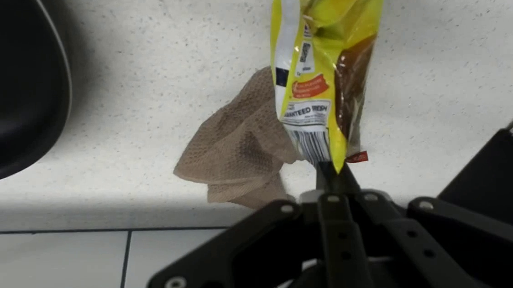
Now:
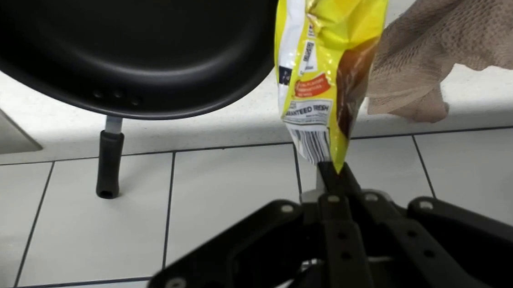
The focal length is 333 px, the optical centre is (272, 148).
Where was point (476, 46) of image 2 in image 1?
[282, 139]
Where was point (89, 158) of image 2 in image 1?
out of view
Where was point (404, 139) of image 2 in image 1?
hidden
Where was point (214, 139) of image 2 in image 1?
[20, 220]
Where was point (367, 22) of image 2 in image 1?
moved
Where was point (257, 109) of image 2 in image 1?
[76, 187]
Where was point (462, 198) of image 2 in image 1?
out of view
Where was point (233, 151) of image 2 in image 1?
[47, 236]
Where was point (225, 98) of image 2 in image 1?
[1, 168]
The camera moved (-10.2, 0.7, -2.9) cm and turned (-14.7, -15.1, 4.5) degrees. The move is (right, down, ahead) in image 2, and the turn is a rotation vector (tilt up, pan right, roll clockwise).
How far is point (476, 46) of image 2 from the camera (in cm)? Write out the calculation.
Match in image 1: (282, 139)
Lens distortion: small
Corrected for the turn = (282, 139) rotated by (14.7, 15.1, -4.5) degrees = (371, 44)
Parallax in x = 371 - 476 = -105 px
Pixels from centre = 371 - 272 = 99 px
Depth = (focal length × move right - pixels from centre × move ahead) / parallax = (333 × (-10.2) - 99 × (-2.9)) / (-105) = (-3396.6 - (-287.1)) / (-105) = -3109.5 / (-105) = 29.6 cm
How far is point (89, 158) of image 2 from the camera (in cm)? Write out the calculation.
Match in image 1: out of view, so can't triangulate
Depth ≈ 55.9 cm
